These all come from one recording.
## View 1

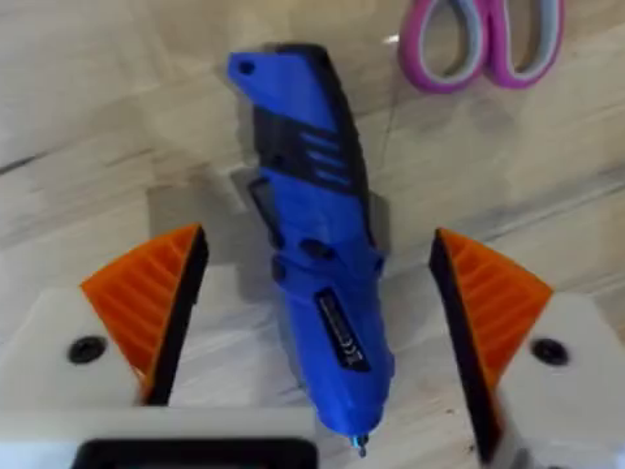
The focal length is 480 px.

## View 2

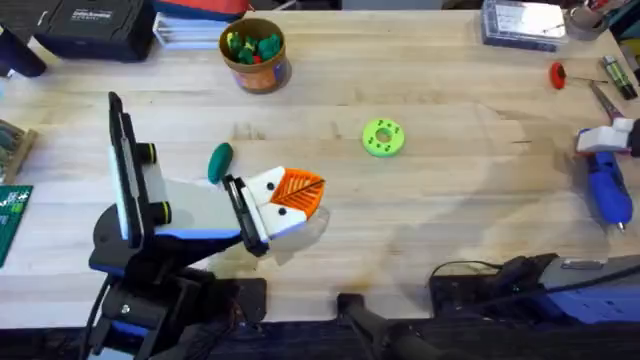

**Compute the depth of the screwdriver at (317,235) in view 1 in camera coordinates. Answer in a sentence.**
The distance from the camera to the screwdriver at (317,235) in view 1 comes out to 21.7 cm.

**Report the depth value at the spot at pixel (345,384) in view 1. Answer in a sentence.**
The distance from the camera to the spot at pixel (345,384) in view 1 is 23.9 cm.

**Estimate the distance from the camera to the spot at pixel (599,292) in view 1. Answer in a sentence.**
The depth at the spot at pixel (599,292) in view 1 is 31.0 cm.

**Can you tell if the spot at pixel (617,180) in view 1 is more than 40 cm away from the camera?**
no

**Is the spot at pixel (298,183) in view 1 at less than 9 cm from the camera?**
no

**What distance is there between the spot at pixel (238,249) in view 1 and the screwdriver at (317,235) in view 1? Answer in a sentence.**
The spot at pixel (238,249) in view 1 and the screwdriver at (317,235) in view 1 sit about 5.7 cm from each other.

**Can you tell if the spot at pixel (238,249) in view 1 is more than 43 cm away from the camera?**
no

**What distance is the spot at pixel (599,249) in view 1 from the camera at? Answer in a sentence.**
From where the picture was taken, the spot at pixel (599,249) in view 1 is about 30.1 cm away.

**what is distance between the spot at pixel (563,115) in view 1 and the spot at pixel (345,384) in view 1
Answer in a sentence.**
The straight-line distance between the spot at pixel (563,115) in view 1 and the spot at pixel (345,384) in view 1 is 19.3 cm.

